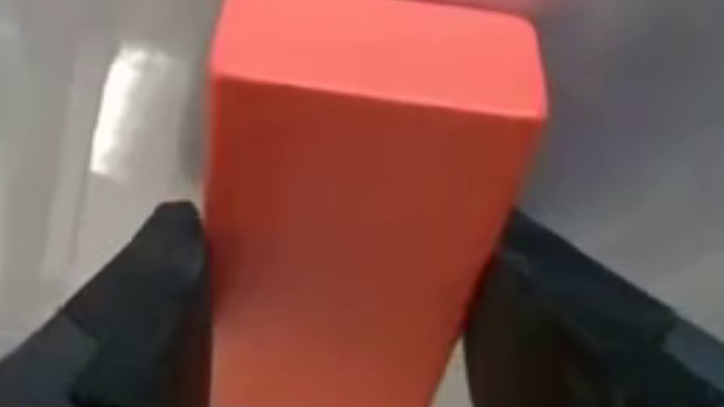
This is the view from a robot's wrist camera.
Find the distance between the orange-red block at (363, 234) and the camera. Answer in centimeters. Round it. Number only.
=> 9
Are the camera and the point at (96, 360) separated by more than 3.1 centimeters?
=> Yes
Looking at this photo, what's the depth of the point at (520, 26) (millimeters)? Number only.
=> 82
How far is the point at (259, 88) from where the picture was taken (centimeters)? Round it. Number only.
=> 7
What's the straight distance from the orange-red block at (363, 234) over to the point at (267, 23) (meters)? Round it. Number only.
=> 0.02
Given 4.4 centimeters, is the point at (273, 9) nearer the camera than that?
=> No
